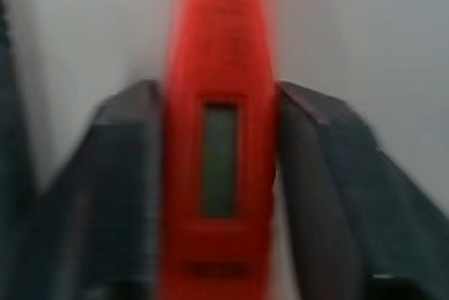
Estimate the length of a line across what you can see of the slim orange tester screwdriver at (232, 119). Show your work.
Real size: about 1.6 cm
Edges: (164, 116), (276, 121)
Size in pixels = sqrt((276 - 164)^2 + (121 - 116)^2) = 112 px
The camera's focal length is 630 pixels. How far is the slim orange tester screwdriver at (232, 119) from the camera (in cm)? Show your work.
Distance from the camera = focal length * real size / size in pixels = 630 * 1.6 / 112 = 9.0 cm
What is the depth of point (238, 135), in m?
0.089
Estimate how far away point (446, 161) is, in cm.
9.6
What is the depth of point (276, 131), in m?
0.092
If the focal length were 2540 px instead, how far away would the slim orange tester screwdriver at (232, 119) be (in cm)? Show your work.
Distance from the camera = focal length * real size / size in pixels = 2540 * 1.6 / 112 = 36.3 cm
